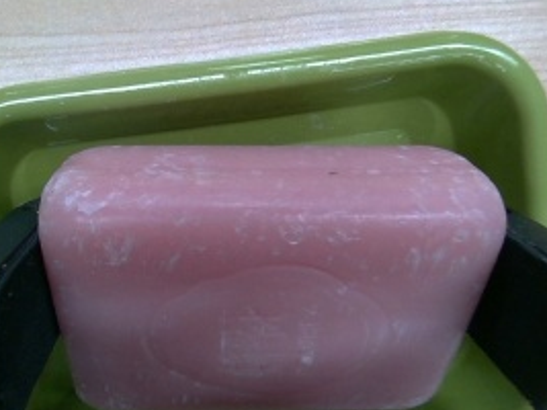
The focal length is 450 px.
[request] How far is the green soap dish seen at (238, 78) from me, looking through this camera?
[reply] approximately 8.6 centimeters
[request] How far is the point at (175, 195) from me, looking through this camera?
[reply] approximately 6.9 centimeters
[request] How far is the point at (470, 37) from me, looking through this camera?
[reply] approximately 9.7 centimeters
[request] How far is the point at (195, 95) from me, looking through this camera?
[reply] approximately 8.7 centimeters
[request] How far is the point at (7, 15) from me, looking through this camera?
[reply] approximately 11.0 centimeters
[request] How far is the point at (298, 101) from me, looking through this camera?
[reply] approximately 10.1 centimeters
